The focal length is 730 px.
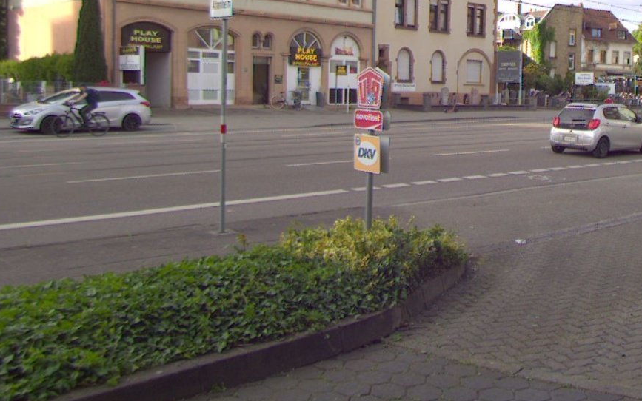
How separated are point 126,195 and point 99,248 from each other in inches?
154

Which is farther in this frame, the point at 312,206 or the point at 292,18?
the point at 292,18

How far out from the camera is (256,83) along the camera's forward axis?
39982 mm

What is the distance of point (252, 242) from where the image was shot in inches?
320

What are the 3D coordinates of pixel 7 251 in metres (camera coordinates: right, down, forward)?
(-2.96, 0.44, 7.89)

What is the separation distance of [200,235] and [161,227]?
2.21 ft

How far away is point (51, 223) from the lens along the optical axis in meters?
9.73

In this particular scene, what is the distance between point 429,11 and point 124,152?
3698cm

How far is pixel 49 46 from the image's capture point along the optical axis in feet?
127

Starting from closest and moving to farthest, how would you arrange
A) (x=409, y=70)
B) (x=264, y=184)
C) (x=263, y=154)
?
(x=264, y=184)
(x=263, y=154)
(x=409, y=70)

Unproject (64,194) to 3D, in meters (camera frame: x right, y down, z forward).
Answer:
(-3.66, -0.13, 11.68)

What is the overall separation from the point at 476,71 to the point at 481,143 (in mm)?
32713

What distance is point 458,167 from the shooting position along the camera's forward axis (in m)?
15.1

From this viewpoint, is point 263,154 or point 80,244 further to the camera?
point 263,154

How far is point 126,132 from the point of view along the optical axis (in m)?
23.7

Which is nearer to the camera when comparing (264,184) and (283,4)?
(264,184)

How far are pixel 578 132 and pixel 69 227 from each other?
42.2 ft

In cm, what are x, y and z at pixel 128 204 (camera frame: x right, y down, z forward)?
(-261, 2, 1097)

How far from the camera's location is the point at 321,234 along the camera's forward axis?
615 centimetres

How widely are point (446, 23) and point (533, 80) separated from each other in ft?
56.1

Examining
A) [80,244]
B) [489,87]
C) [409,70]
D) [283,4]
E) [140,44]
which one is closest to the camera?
[80,244]

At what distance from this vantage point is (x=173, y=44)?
3664 cm

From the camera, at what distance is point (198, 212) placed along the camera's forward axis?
10.4 meters
